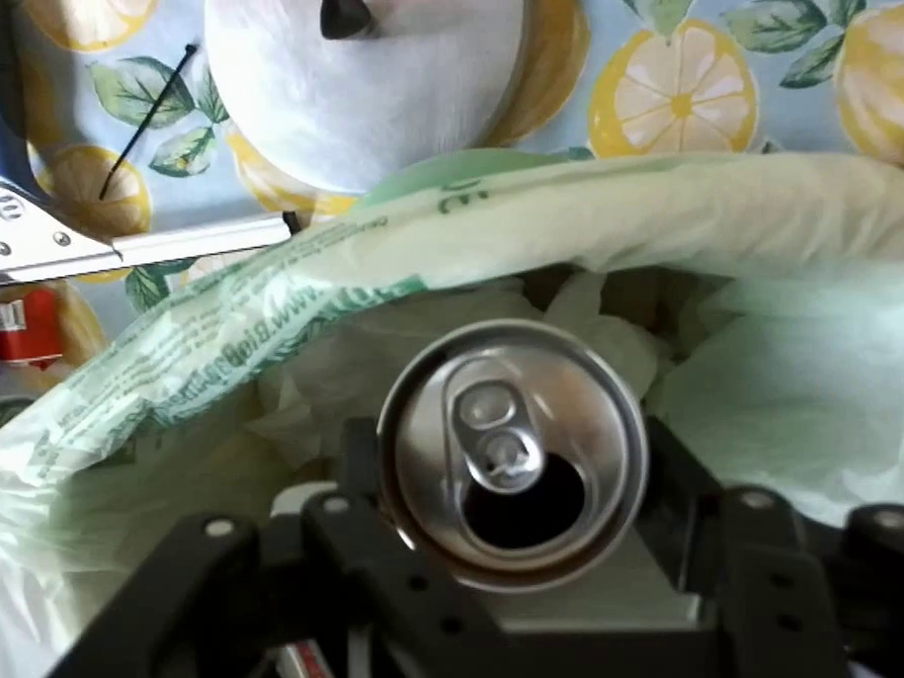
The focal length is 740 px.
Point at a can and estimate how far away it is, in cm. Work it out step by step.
Pixel: (510, 423)
Opposite edges: (403, 372), (622, 539)
Apparent size = sqrt((622 - 403)**2 + (539 - 372)**2) = 275 px
Real size ~ 5.3 cm
Distance = focal length * real size / apparent size = 740 * 5.3 / 275 = 14.3 cm
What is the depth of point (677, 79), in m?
0.340
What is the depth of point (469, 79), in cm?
33.5
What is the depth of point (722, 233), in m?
0.163
